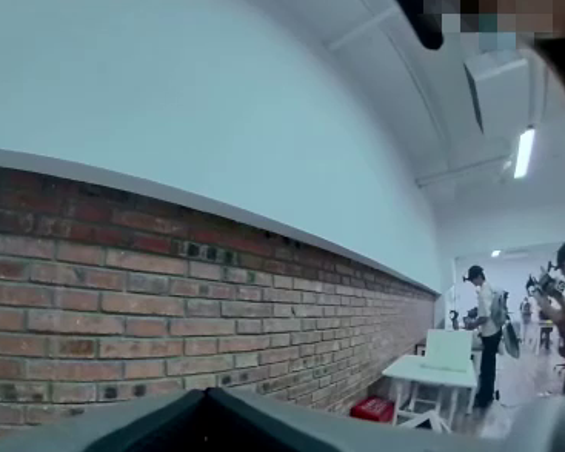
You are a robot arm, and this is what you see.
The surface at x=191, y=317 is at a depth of 23.7 inches.
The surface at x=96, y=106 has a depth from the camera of 15.9 inches.
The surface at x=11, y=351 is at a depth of 8.8 inches.
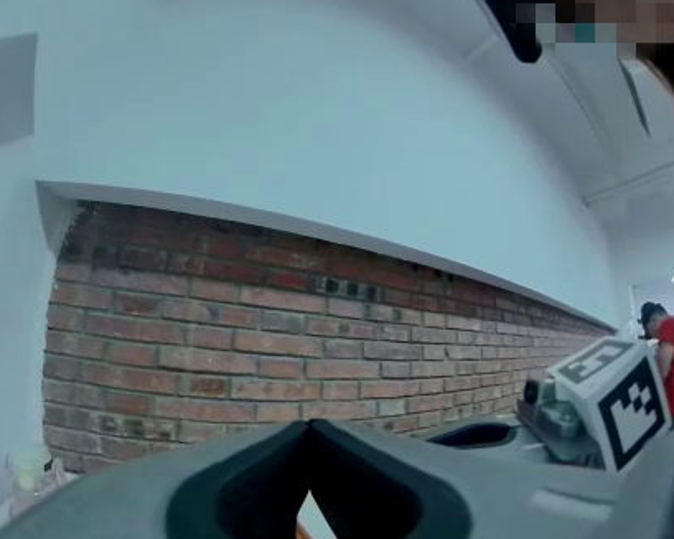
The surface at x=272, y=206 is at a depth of 20.9 inches.
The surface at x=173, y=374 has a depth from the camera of 18.5 inches.
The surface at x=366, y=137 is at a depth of 28.5 inches.
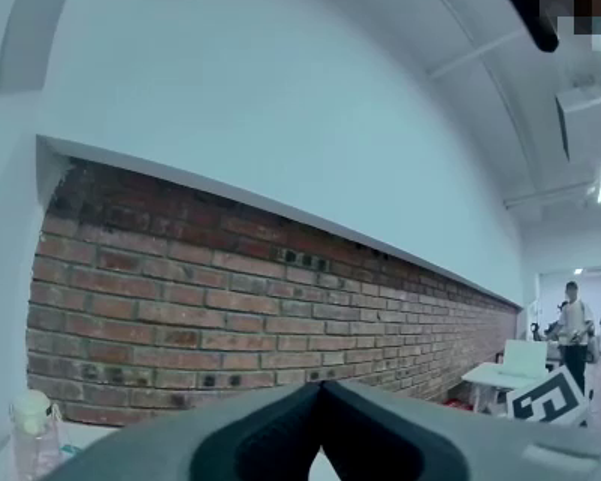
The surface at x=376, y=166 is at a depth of 35.8 inches.
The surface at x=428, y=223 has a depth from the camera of 43.1 inches.
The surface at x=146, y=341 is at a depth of 19.9 inches.
